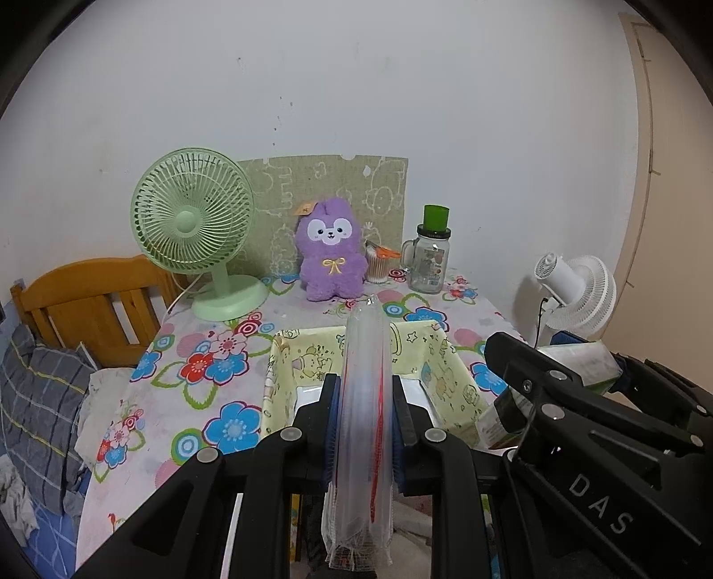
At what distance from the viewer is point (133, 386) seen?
31.8 centimetres

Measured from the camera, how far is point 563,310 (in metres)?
0.65

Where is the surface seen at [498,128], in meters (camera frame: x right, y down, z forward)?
(0.365, -0.479, 0.532)

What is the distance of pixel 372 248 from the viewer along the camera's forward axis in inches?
23.89

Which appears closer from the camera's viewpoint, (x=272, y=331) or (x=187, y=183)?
(x=187, y=183)

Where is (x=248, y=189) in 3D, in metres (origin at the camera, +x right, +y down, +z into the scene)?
(-0.171, -0.188, 0.371)

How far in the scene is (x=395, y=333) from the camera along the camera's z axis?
12.62 inches

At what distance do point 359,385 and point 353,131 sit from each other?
0.59m

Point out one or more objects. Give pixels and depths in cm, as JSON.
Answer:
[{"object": "green desk fan", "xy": [196, 226], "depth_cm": 34.6}, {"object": "yellow cartoon-print box", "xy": [436, 356], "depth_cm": 30.8}, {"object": "green lid", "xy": [436, 218], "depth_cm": 50.9}, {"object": "purple plush toy", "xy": [330, 256], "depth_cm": 52.4}]

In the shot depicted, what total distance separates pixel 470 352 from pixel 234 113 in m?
0.67

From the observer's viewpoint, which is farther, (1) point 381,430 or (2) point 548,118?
(2) point 548,118

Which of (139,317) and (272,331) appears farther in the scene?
(139,317)

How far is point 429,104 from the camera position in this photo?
488 millimetres

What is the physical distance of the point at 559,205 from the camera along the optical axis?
67.5cm

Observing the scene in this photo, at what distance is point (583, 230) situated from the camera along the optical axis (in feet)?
2.43

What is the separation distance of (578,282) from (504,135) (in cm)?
46.2

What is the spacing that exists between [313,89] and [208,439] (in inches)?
25.80

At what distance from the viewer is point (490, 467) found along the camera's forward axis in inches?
2.44
